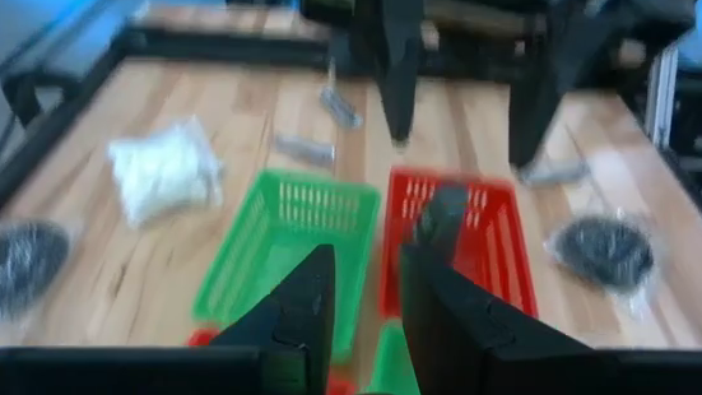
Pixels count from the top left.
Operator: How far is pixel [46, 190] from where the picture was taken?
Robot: Approx. 41.2 centimetres
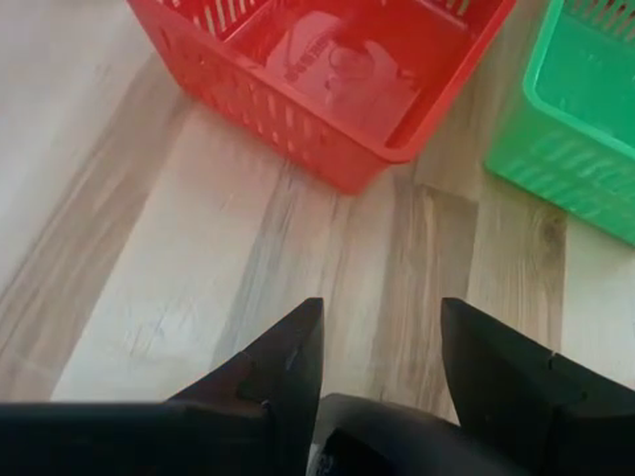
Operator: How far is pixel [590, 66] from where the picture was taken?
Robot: Approx. 21.7 centimetres
